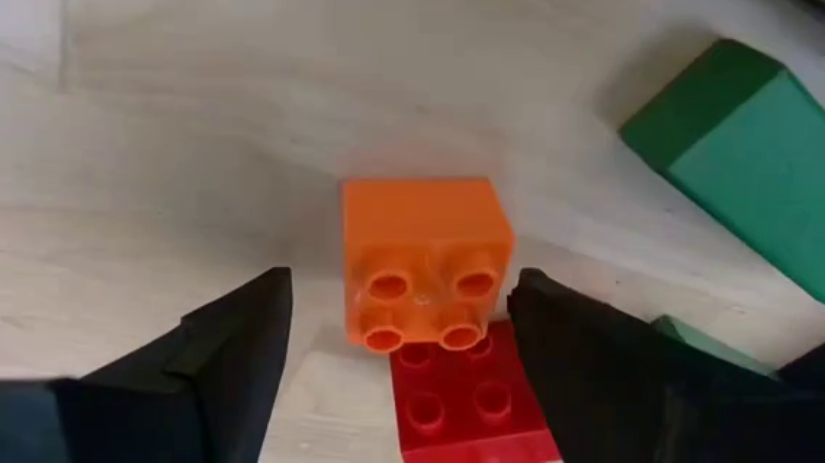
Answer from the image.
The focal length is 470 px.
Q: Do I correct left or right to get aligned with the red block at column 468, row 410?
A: Easy: right.
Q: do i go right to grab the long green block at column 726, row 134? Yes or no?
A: yes
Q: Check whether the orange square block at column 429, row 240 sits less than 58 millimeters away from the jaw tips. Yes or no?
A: yes
